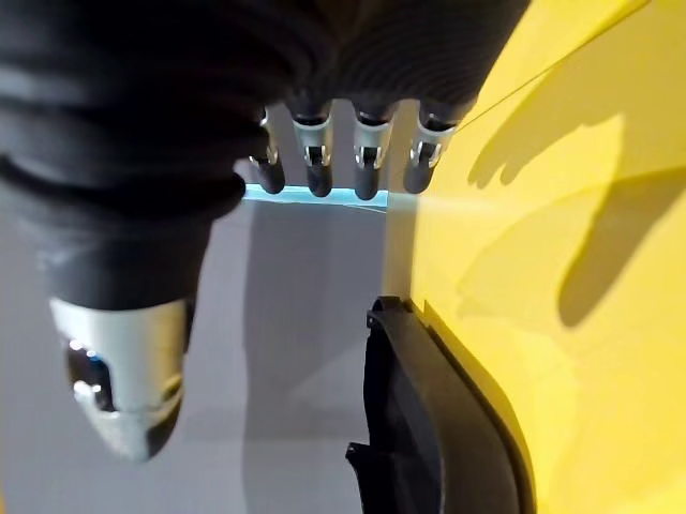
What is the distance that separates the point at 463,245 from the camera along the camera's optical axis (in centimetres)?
23.0

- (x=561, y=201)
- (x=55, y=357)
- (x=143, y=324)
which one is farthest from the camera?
(x=55, y=357)

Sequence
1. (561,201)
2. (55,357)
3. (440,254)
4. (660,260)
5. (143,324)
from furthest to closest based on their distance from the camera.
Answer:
(55,357) > (440,254) > (561,201) > (660,260) > (143,324)

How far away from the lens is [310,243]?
0.735m

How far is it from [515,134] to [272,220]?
592mm

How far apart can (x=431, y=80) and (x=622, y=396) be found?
4.32 inches

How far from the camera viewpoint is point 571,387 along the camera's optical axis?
0.414ft

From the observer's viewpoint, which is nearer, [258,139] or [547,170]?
[258,139]

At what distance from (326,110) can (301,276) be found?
0.628m

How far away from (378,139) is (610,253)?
89mm

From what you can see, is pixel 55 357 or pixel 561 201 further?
pixel 55 357

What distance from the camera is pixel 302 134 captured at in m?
0.142

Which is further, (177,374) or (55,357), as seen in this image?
(55,357)

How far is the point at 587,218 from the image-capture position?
0.398 ft

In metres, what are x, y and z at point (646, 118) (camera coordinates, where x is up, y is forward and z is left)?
(0.045, 0.096, -0.092)

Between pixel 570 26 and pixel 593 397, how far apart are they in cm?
14.1

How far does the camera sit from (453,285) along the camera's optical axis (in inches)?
9.55

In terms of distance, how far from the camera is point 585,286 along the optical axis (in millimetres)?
121

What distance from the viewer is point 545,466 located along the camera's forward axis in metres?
0.138

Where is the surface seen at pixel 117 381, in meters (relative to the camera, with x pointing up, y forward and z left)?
(-0.022, 0.068, 0.042)

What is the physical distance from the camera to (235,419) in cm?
72.5

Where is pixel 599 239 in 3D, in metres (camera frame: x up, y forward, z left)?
(0.012, 0.115, -0.093)

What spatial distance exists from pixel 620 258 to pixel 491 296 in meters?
0.084
